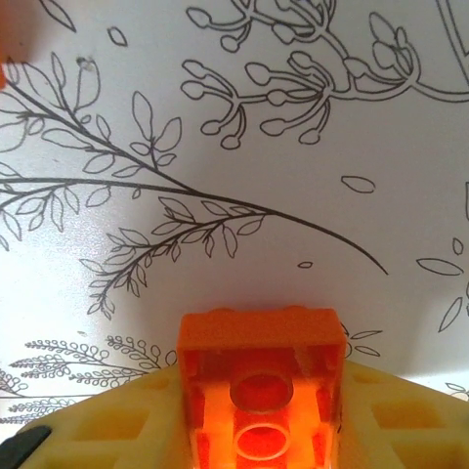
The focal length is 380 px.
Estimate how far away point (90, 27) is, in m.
0.058
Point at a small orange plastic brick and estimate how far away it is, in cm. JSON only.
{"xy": [262, 370], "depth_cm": 7.5}
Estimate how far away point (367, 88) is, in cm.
6.4
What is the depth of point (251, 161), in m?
0.069
